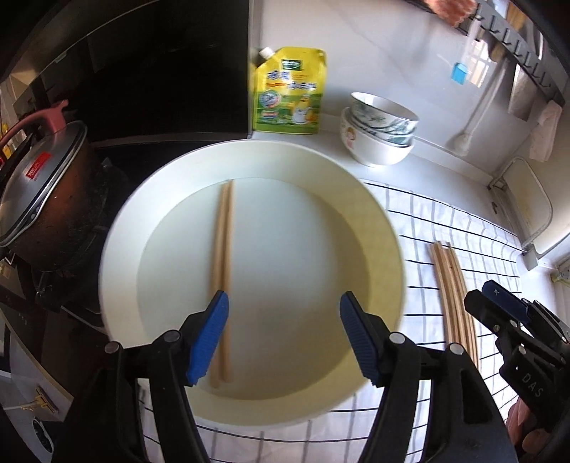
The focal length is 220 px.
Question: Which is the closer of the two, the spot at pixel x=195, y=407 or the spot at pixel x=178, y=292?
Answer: The spot at pixel x=195, y=407.

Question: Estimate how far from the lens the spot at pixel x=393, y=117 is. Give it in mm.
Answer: Looks like 242 millimetres.

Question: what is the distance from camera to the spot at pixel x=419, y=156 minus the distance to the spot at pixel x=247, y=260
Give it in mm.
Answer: It's 186 millimetres deeper.

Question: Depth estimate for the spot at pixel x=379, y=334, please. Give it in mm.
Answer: Estimated at 77 millimetres.

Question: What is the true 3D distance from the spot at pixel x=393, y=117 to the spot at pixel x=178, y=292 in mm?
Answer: ~347 millimetres

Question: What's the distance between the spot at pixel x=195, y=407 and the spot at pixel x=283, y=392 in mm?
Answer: Estimated: 82 millimetres.

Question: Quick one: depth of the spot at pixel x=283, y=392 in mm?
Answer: That's 165 millimetres.

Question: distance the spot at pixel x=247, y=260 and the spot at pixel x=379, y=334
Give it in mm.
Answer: Roughly 170 millimetres.

